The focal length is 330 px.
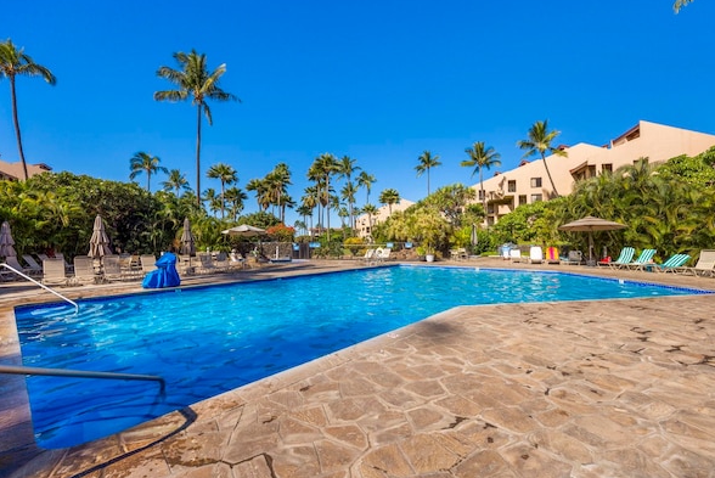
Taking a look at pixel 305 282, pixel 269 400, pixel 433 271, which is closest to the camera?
pixel 269 400

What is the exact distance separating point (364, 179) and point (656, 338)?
2347 inches

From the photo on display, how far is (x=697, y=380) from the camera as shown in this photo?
324cm

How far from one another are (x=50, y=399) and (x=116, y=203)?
21.0 meters

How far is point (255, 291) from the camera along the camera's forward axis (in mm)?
11982

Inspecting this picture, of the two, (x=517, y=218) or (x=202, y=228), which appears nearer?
(x=202, y=228)

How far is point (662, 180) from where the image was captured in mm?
14948

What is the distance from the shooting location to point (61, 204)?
17.8 metres

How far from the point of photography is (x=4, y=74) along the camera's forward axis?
20849 mm

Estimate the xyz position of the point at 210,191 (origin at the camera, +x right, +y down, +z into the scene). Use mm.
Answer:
(-27398, -8915, 62421)

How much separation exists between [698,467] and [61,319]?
35.3 ft

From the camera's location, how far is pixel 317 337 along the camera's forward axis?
6978 mm

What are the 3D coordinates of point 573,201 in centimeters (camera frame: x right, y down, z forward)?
(1267, -222, 1890)

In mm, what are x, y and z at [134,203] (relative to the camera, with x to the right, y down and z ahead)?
(-14646, -2329, 22063)

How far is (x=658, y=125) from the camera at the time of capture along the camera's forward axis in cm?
3018

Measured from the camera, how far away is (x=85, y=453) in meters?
2.38

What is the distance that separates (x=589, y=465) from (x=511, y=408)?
745mm

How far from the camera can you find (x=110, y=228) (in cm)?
2049

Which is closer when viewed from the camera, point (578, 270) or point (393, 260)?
point (578, 270)

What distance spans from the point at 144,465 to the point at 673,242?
19.5 meters

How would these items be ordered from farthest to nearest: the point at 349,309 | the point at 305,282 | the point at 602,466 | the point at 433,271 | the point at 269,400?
the point at 433,271
the point at 305,282
the point at 349,309
the point at 269,400
the point at 602,466

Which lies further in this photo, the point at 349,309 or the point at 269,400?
the point at 349,309

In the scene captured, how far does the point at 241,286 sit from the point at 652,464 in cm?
1239
